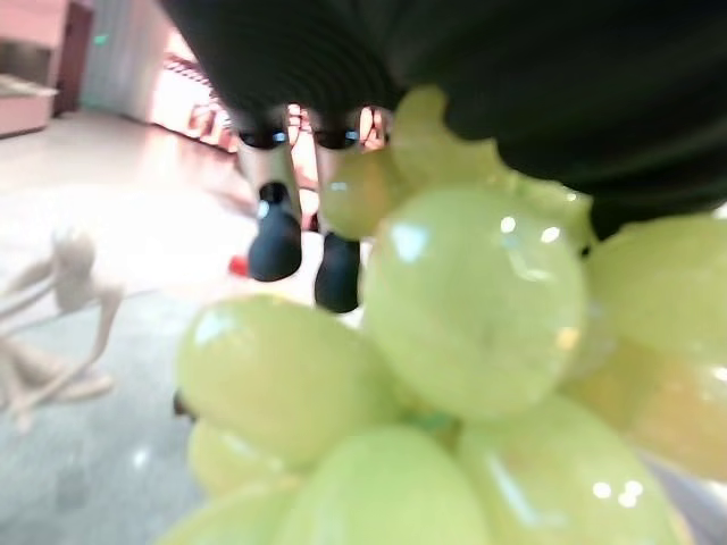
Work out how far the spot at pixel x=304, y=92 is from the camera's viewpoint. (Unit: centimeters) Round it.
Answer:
8 cm
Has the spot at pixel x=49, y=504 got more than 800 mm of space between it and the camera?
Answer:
no
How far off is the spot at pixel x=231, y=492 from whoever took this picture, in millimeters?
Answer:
64 mm
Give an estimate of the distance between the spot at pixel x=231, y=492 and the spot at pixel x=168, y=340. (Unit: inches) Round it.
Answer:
23 in
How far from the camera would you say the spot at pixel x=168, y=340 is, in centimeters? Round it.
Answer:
56 cm
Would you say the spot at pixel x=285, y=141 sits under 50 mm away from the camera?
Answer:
no
